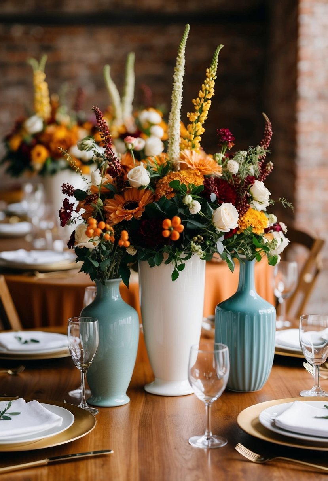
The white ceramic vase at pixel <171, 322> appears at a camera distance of 1.9 meters.
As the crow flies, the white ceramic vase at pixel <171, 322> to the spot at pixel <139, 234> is 0.2 meters.
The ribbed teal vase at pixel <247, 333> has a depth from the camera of 1.9 meters.
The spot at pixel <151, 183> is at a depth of 1.9 meters.
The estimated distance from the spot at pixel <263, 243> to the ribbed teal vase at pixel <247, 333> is 0.2 meters.
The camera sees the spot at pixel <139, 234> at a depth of 1.9 meters.
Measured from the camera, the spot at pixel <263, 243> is 1.9 meters away.
